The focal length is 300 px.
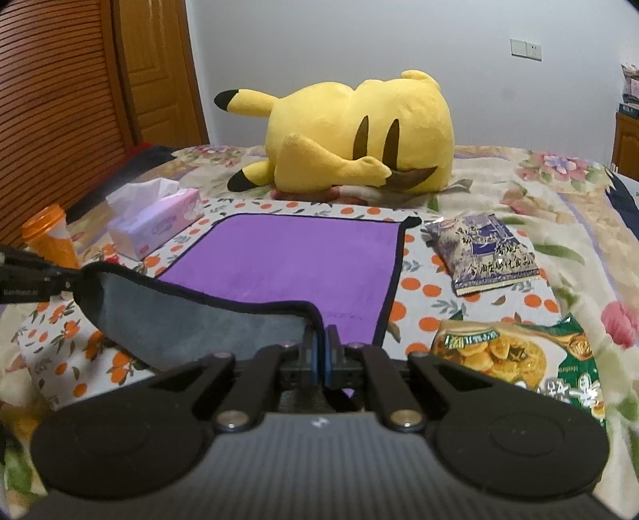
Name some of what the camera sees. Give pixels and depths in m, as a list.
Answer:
- towel [295, 260]: 0.353 m
- green snack bag [518, 360]: 0.161 m
- purple snack bag [483, 252]: 0.290 m

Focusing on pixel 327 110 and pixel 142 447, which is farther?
pixel 327 110

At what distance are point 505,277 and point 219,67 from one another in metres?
1.979

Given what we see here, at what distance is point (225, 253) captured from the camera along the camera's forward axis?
1.256 feet

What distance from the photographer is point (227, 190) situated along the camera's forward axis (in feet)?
2.207

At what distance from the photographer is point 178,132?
1.591m

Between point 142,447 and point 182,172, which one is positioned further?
point 182,172

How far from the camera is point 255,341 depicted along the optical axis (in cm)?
16.8

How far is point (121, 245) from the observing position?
0.401 m

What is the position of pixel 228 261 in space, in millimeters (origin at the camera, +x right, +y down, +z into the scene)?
(-119, -2, 367)

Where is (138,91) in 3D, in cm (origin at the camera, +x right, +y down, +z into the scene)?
(-102.3, -95.5, 121.8)

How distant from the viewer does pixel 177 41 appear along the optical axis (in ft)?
4.366

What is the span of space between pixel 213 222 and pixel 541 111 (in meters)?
1.581

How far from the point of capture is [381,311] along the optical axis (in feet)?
0.886

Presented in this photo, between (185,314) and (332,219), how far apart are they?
0.289 m

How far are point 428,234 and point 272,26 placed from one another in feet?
5.381

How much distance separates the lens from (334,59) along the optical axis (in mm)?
1306

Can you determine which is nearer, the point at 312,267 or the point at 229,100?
the point at 312,267
